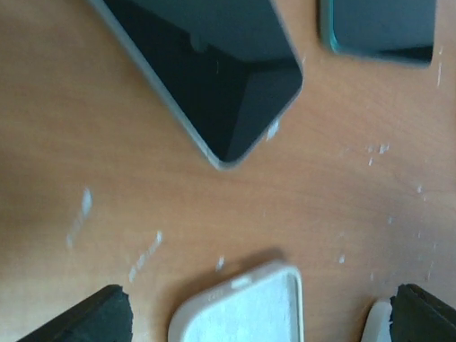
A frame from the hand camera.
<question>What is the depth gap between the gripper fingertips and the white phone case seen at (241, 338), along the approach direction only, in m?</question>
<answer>0.053</answer>
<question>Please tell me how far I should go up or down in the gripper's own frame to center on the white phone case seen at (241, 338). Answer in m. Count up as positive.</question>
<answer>-0.074</answer>
